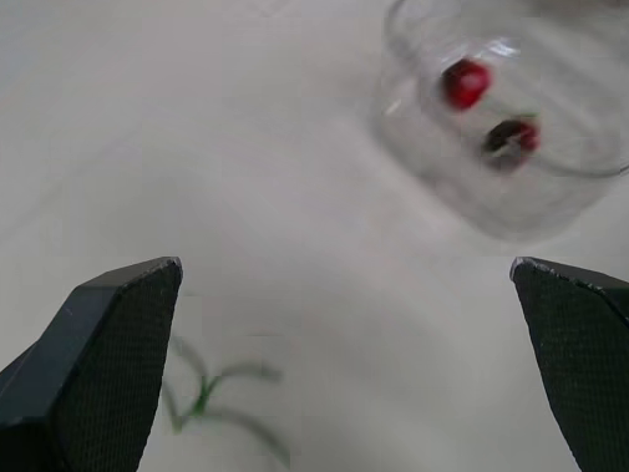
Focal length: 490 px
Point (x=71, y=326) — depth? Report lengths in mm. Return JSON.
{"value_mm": 65}
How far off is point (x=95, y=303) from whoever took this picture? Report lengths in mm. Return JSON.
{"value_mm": 70}
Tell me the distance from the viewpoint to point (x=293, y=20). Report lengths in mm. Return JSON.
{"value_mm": 361}
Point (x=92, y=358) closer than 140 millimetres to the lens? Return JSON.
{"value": true}
